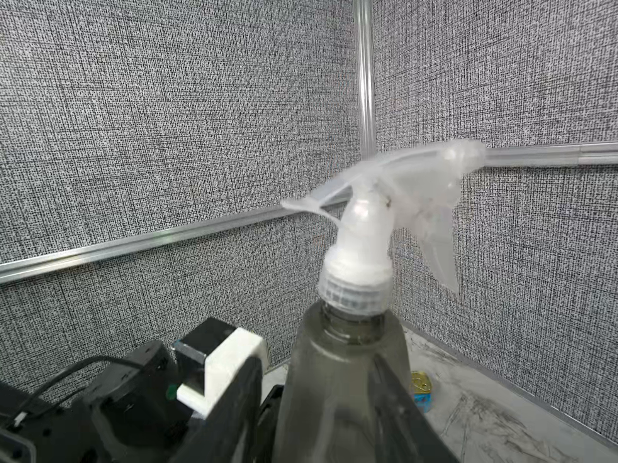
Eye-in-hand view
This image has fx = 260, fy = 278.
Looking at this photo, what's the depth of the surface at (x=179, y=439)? approximately 210 millimeters
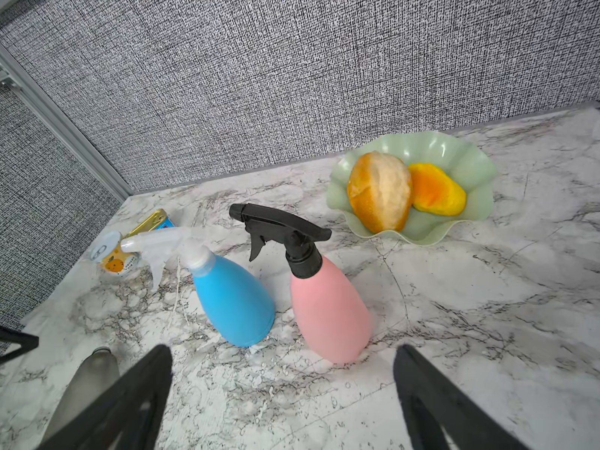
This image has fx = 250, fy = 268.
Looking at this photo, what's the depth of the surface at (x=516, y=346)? approximately 276 millimeters
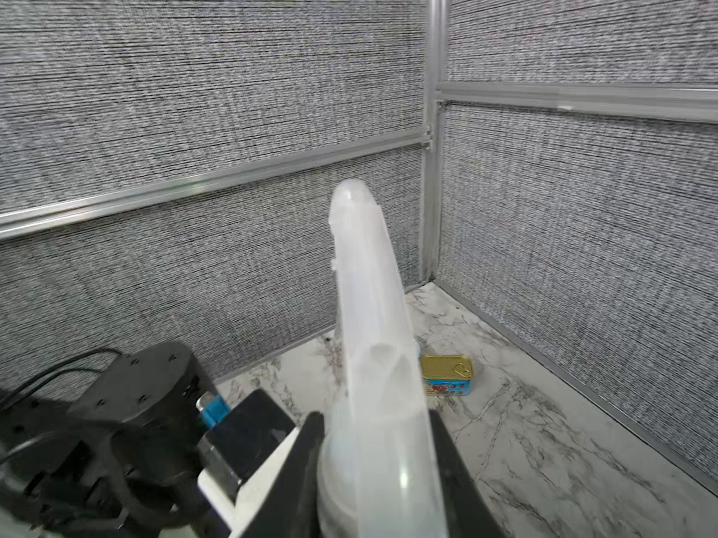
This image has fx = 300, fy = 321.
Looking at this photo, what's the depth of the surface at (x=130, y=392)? approximately 169 millimeters
